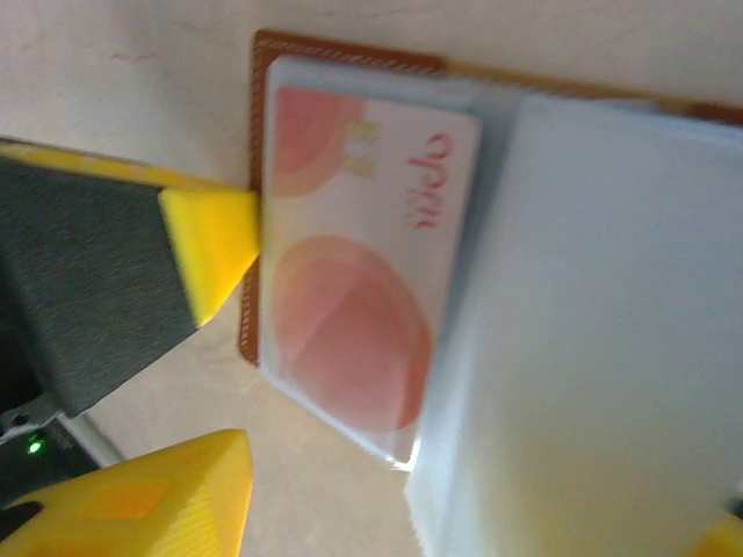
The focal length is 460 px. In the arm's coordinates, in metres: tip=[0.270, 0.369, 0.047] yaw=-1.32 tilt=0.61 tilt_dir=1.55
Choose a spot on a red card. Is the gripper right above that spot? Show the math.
Red card: pixel (360, 279)
Spot straight below the gripper: (419, 406)
Gap right in the picture ≈ -0.016 m
Gap up in the picture ≈ 0.029 m
Picture right, in the arm's axes = (cos(yaw), sin(yaw)) = (cos(-1.32), sin(-1.32)) = (0.248, -0.969)
Picture up, in the arm's axes = (-sin(yaw), cos(yaw)) = (0.969, 0.248)
Move = gap right × picture right + gap up × picture up = -0.016 × (0.248, -0.969) + 0.029 × (0.969, 0.248) = (0.024, 0.023) m
Target = tip + move = (0.270, 0.369) + (0.024, 0.023) = (0.294, 0.392) m
Length of the move = √(0.024² + 0.023²) = 0.033 m
Lined up (within 0.02 m)? 0.033 ≥ 0.02, so no
